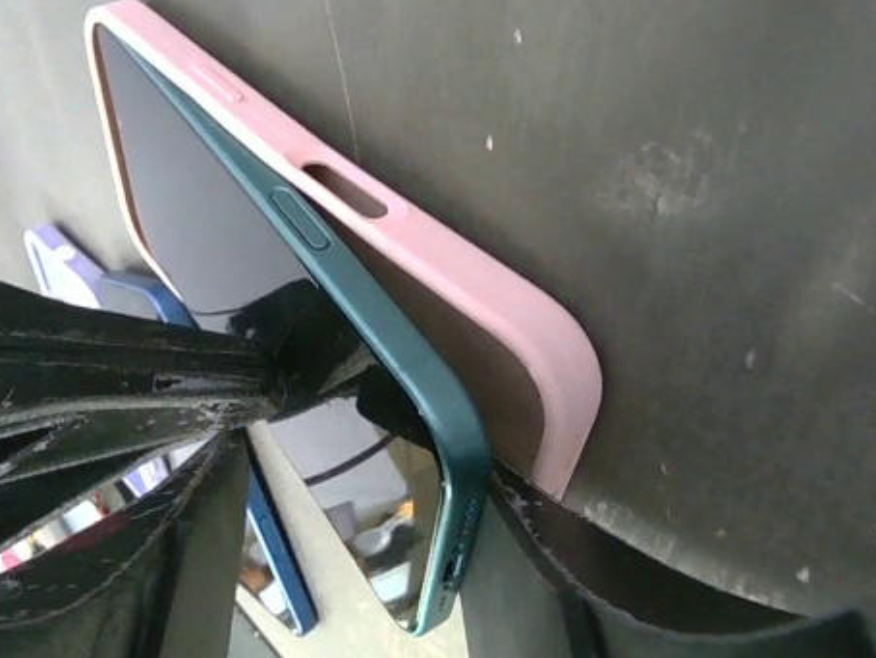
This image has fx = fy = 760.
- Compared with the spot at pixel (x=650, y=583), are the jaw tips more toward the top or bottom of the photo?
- Top.
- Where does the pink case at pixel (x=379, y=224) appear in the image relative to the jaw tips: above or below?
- Above.
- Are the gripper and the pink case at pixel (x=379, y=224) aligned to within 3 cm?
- No.
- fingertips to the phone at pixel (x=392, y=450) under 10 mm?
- No.
